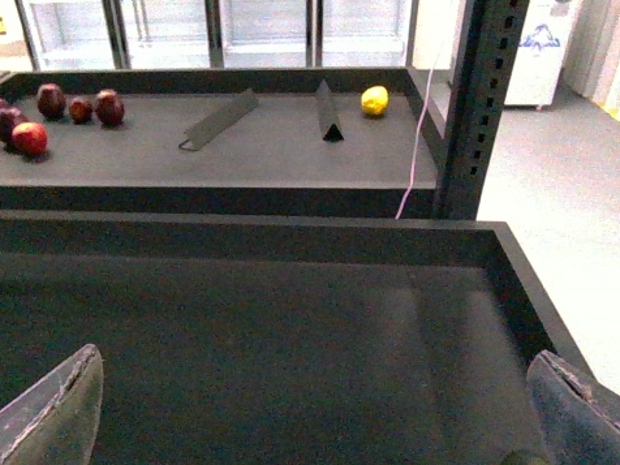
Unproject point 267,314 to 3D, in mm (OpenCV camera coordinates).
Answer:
(-59, 114, 714)

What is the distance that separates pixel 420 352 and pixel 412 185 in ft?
1.07

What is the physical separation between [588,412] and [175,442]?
0.52 m

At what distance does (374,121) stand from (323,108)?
133 millimetres

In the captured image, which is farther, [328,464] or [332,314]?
[332,314]

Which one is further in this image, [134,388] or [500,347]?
[500,347]

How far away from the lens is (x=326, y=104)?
136.0 cm

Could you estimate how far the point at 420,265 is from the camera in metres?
0.82

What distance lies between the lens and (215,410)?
57.1 cm

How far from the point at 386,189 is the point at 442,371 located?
1.147ft

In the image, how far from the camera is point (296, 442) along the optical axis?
21.27 inches

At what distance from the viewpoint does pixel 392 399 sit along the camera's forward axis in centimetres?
59.6

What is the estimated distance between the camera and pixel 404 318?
2.356 feet

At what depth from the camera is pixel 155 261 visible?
2.678 feet

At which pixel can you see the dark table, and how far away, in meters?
(245, 349), 0.655 meters

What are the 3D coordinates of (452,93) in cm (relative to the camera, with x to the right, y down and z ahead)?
(20.4, -20.0, 77.0)

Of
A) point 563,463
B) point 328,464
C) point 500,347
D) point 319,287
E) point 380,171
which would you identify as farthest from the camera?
point 380,171

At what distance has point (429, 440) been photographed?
0.55 metres
